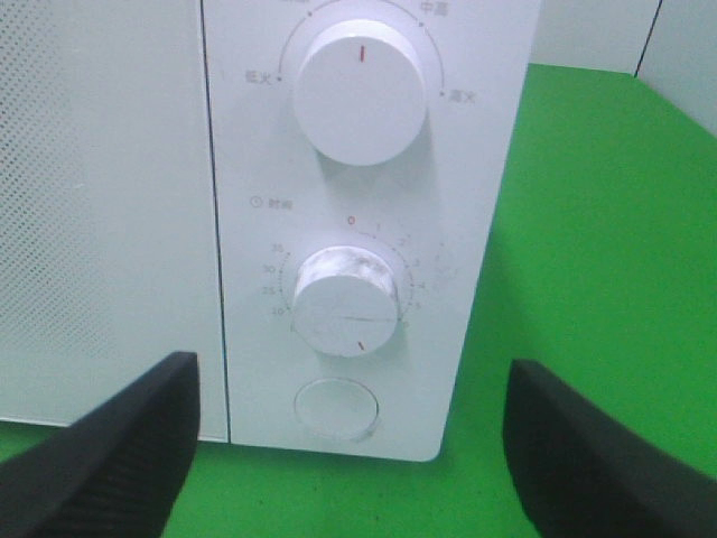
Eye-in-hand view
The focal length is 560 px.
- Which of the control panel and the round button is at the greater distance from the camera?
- The round button is deeper.
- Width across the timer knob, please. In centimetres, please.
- Roughly 3.5 cm.
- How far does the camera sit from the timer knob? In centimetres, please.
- About 18.8 cm.
